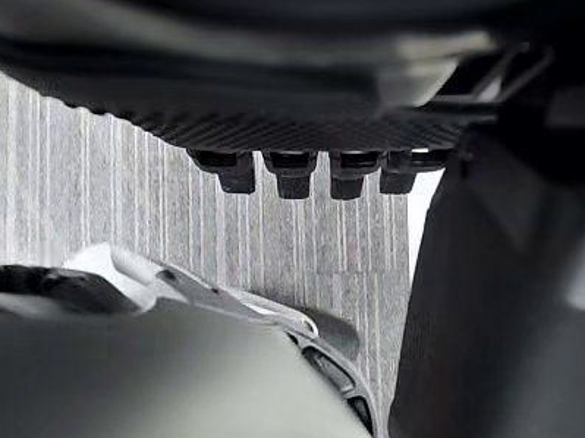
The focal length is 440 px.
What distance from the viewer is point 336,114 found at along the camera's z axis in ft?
0.21

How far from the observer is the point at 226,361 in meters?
0.08

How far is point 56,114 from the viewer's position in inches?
27.65

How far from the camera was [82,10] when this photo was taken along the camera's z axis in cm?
5.1

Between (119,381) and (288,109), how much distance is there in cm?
4.7

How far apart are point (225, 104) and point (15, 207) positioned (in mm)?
732

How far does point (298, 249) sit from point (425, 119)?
567 millimetres

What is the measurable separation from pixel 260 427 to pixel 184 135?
5.8 centimetres

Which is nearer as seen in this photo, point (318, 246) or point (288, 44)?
point (288, 44)

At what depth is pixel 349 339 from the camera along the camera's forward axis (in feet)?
1.95

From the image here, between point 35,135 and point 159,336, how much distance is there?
731mm

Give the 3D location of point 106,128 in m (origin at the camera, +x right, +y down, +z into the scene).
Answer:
(-0.277, -0.134, 0.690)

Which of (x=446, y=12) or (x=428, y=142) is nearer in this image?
(x=446, y=12)

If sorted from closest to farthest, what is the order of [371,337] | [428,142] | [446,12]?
[446,12]
[428,142]
[371,337]

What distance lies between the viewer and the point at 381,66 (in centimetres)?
5.1

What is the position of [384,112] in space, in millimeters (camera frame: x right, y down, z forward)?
(13, -14, 60)

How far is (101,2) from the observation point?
4.9cm

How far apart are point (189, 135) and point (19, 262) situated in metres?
0.69

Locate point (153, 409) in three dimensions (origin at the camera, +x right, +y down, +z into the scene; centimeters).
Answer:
(-2.1, 2.8, 6.4)

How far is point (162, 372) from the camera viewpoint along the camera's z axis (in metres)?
0.07

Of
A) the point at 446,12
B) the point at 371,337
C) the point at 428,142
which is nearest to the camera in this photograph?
the point at 446,12

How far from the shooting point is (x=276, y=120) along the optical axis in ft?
0.23

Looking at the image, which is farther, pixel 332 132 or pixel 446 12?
pixel 332 132
